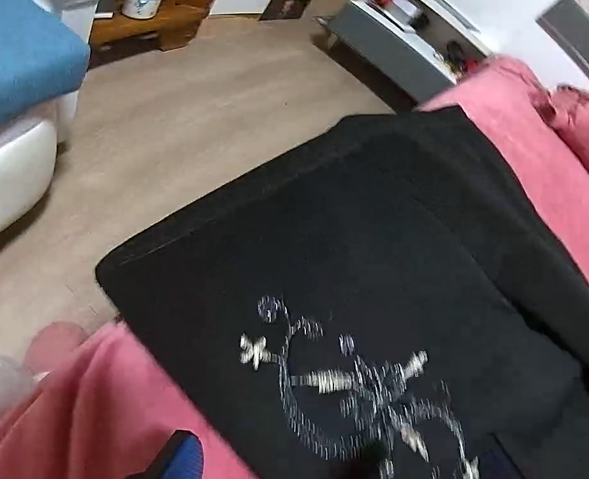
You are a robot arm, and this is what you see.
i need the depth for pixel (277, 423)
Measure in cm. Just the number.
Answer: 12.9
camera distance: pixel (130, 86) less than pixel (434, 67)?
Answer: Yes
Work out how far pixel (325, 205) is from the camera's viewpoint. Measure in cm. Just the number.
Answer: 21.0
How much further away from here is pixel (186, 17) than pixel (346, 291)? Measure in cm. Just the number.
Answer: 76.3
